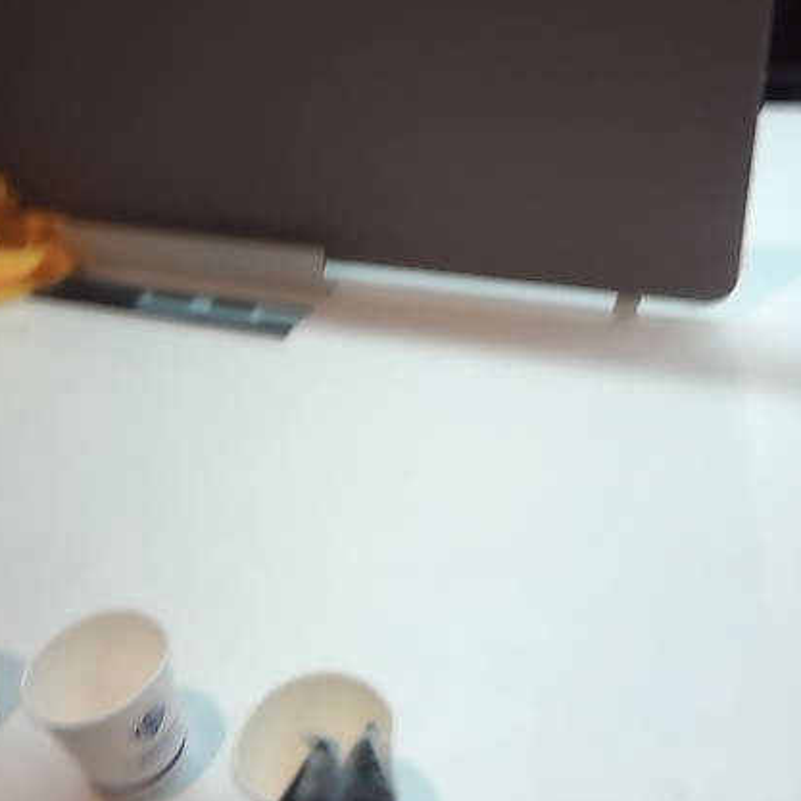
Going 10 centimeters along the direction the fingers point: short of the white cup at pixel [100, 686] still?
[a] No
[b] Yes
[b] Yes
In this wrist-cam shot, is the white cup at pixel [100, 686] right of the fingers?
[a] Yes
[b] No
[b] No
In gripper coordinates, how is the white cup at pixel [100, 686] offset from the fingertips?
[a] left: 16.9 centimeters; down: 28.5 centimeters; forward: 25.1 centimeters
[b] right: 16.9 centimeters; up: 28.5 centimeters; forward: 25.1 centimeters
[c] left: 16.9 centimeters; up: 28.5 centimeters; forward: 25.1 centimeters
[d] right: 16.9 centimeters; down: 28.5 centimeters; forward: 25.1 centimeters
[a] left: 16.9 centimeters; down: 28.5 centimeters; forward: 25.1 centimeters
